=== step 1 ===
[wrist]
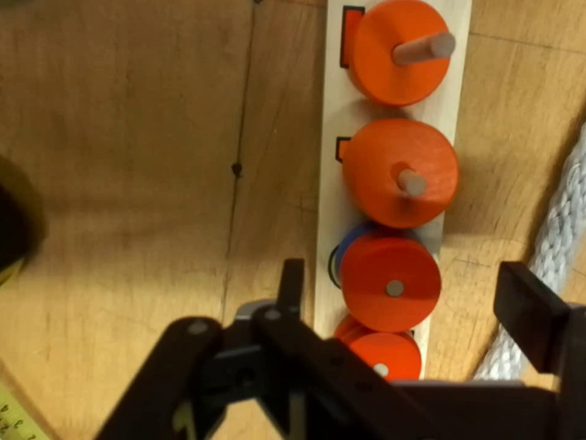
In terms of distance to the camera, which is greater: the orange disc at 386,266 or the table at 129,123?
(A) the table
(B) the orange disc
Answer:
A
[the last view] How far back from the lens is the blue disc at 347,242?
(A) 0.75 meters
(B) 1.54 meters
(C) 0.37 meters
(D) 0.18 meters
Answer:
D
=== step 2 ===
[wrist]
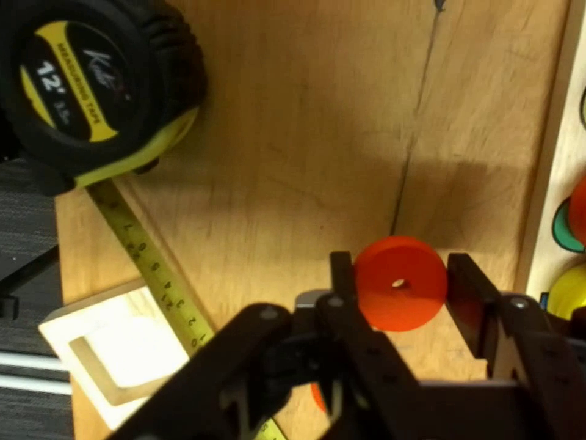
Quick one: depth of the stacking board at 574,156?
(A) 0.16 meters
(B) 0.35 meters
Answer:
A
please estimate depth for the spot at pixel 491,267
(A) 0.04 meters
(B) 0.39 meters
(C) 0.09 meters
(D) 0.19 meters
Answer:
D
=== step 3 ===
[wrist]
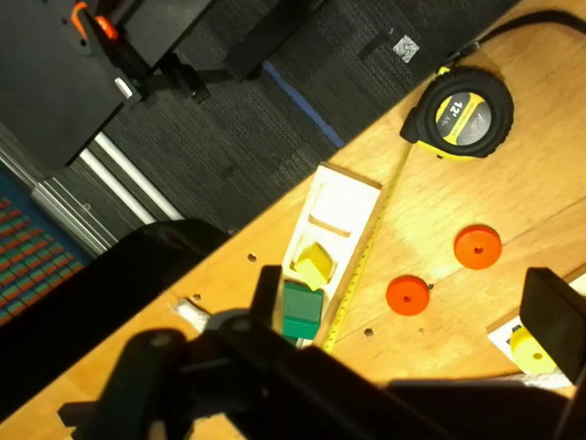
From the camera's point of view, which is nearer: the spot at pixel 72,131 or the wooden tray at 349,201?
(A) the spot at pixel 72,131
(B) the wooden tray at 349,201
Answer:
B
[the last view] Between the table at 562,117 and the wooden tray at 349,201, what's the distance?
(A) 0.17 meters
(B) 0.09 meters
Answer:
A
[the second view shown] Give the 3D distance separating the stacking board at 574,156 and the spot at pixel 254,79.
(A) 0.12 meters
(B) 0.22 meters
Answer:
A
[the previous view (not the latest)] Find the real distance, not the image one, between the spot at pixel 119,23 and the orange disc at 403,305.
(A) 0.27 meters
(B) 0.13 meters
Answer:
B
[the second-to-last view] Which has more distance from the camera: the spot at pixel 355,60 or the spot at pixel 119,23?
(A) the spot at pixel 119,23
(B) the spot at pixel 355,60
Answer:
B
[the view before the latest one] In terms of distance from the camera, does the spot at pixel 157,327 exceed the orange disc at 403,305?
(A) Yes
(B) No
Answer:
A
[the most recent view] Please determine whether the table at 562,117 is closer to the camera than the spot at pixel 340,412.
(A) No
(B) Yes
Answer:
A
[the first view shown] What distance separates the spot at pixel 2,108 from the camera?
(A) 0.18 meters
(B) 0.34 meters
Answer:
A
